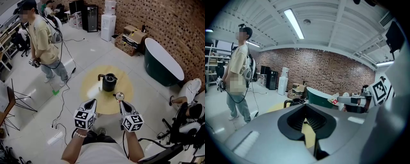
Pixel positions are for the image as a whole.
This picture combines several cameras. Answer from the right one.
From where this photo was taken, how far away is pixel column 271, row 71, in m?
2.12m
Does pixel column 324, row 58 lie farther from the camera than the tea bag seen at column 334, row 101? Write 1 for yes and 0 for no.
1
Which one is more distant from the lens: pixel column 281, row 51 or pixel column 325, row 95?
pixel column 281, row 51
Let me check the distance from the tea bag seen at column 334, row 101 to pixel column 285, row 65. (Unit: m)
2.68m
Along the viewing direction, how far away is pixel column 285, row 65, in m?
2.36m
